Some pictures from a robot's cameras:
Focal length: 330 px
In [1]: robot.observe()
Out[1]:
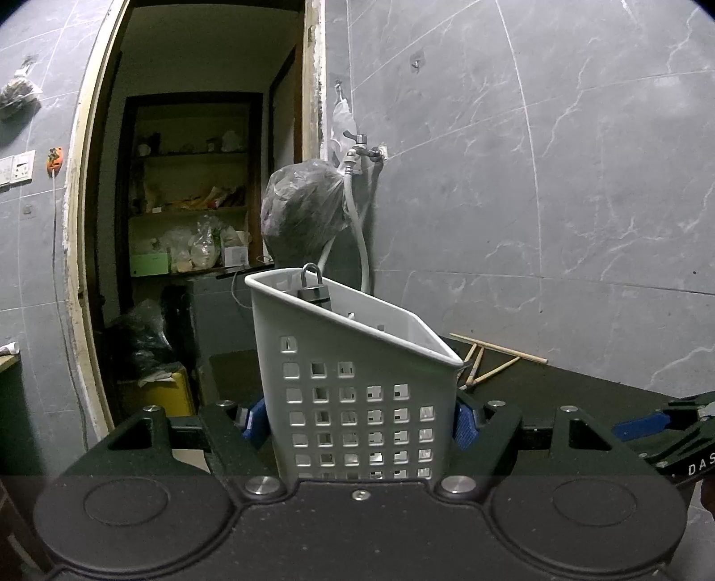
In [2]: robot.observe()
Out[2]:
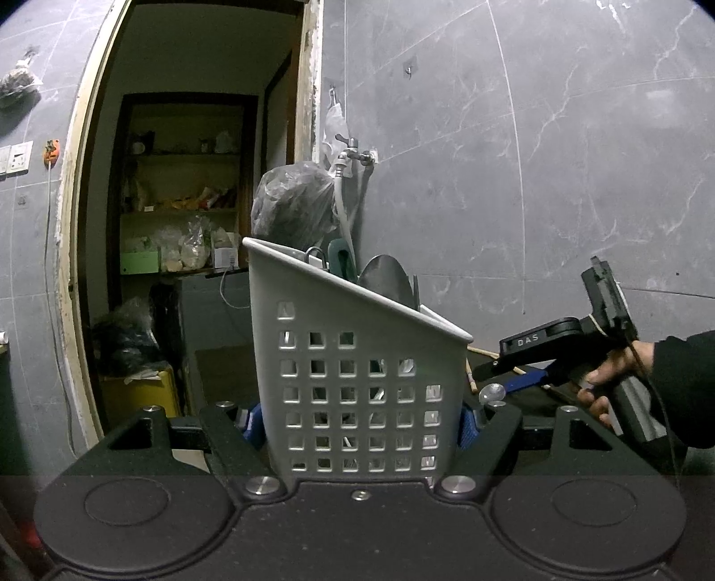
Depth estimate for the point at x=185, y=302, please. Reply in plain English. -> Looks like 113.1 cm.
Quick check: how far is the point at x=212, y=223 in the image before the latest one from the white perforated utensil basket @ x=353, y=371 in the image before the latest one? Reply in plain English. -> approx 214.1 cm
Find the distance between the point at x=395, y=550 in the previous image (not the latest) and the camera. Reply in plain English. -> The depth is 4.5 cm.
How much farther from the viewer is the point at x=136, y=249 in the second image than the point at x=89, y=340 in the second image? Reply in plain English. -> About 96.2 cm.
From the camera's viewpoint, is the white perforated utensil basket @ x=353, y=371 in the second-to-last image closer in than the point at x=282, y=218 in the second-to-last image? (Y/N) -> Y.
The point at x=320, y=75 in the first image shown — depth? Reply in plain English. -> It's 89.4 cm away.
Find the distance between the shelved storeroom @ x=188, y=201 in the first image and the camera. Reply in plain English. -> It's roughly 183.2 cm from the lens.
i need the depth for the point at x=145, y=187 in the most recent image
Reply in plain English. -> 167.6 cm from the camera.
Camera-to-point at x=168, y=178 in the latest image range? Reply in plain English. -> The camera is 175.2 cm from the point at x=168, y=178 in the latest image.
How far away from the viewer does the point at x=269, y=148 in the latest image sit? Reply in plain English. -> 177.6 cm.
